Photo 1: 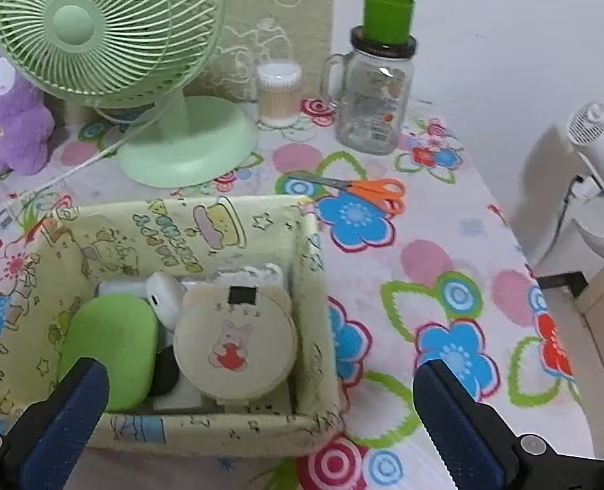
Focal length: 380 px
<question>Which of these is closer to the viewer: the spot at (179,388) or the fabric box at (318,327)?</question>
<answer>fabric box at (318,327)</answer>
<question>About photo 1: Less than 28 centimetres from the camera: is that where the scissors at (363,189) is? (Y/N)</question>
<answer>N</answer>
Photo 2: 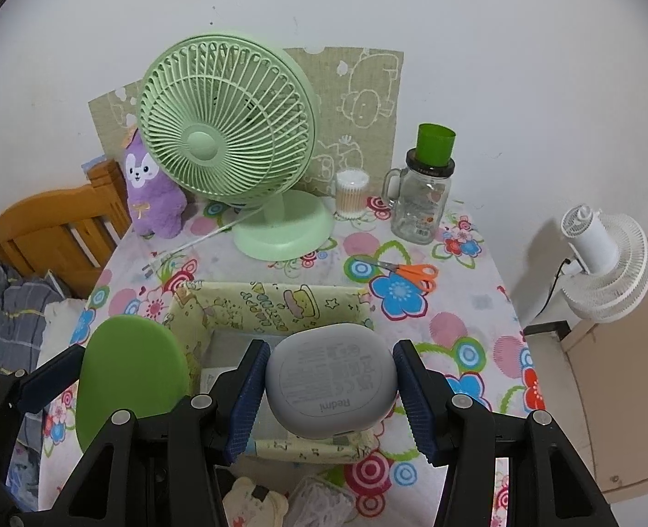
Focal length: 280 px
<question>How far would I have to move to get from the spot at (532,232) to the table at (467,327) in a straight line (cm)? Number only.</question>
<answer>48.5</answer>
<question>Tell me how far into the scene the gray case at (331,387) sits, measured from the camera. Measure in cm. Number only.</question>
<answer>9.6</answer>
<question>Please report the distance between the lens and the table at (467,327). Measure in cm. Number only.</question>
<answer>33.8</answer>
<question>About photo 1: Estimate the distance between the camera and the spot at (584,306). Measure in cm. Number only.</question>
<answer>113.1</answer>
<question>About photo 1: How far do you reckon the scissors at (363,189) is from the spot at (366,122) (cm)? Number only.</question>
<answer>7.8</answer>
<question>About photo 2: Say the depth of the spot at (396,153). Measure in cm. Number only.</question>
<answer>48.6</answer>
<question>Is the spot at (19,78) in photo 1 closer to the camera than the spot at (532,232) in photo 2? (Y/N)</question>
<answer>Y</answer>
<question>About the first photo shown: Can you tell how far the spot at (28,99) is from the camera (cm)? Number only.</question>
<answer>36.8</answer>
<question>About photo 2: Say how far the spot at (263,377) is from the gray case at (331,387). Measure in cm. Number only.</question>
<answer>2.9</answer>
